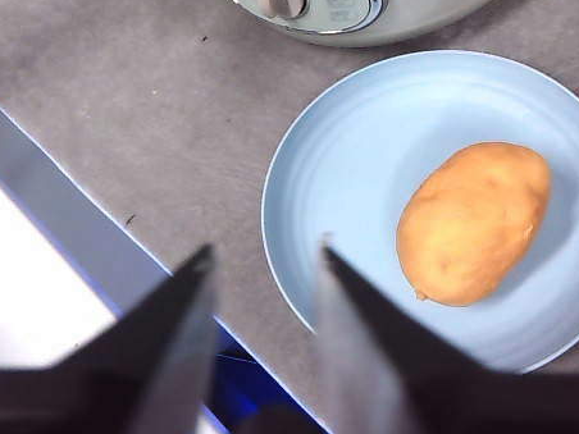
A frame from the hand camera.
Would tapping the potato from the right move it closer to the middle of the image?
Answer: yes
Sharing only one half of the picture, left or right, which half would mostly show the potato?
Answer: right
